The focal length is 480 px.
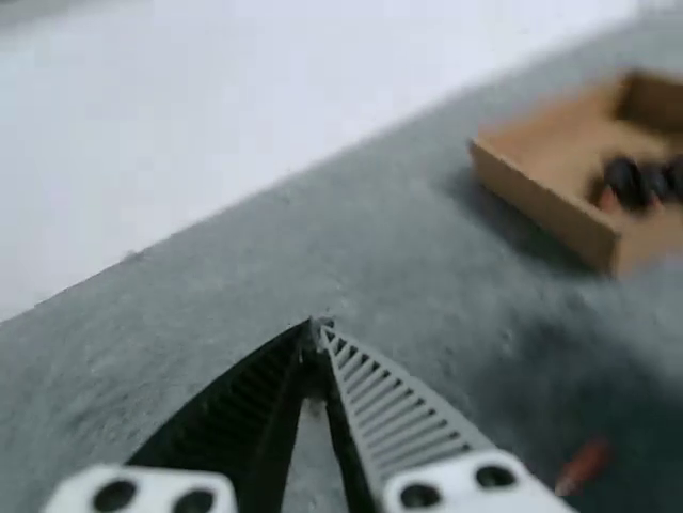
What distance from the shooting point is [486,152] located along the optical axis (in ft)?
1.18

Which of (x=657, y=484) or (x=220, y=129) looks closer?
(x=657, y=484)

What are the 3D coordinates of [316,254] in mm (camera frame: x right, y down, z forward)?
(-20, -3, 382)

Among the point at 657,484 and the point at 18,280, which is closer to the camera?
the point at 657,484

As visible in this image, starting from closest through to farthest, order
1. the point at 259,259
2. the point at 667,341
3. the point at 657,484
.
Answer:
the point at 657,484, the point at 667,341, the point at 259,259

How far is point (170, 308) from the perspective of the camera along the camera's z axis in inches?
15.09

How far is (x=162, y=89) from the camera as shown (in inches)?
16.30

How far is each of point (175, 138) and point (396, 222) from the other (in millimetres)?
216

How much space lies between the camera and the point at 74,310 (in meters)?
0.42

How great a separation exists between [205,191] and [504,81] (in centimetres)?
34.4

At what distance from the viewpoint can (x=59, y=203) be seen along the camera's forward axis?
1.378 ft

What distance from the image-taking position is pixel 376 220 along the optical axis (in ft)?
1.30

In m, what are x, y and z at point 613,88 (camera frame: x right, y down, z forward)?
(0.221, -0.138, 0.393)

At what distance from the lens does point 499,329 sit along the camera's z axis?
0.910ft

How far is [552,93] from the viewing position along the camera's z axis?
48.0 centimetres

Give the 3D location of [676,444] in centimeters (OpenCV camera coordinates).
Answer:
(14.4, 8.0, 20.6)

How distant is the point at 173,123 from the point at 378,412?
1.312ft

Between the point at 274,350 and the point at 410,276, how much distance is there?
225 millimetres

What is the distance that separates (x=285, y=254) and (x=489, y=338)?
0.18m

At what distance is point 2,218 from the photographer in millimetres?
406

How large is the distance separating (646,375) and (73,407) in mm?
345

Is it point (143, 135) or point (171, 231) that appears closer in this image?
point (143, 135)

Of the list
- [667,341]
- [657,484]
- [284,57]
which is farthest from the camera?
[284,57]
